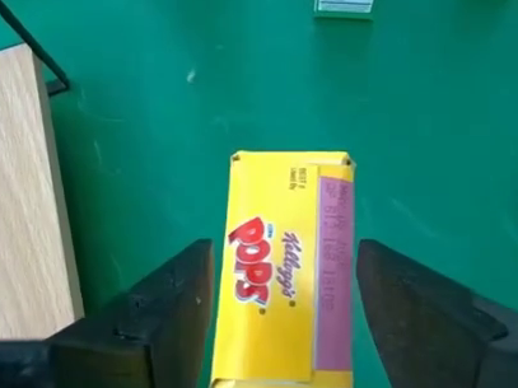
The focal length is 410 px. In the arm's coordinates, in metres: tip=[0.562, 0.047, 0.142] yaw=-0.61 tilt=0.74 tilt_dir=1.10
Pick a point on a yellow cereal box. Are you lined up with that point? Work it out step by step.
Yellow cereal box: at (284, 335)
Going straight down, the gripper lands at: (288, 261)
Gap right in the picture ≈ -0.002 m
Gap up in the picture ≈ -0.020 m
Picture right, in the arm's axes = (cos(yaw), sin(yaw)) = (cos(-0.61), sin(-0.61)) = (0.820, -0.573)
Picture up, in the arm's axes = (-sin(yaw), cos(yaw)) = (0.573, 0.820)
Move = gap right · picture right + gap up · picture up = -0.002 · (0.820, -0.573) + (-0.020) · (0.573, 0.820) = (-0.013, -0.015) m
Target = tip + move = (0.562, 0.047) + (-0.013, -0.015) = (0.549, 0.032) m
Length of the move = √((-0.013)² + (-0.015)²) = 0.01985 m
Lined up (within 0.02 m)? 0.01985 < 0.02, so yes
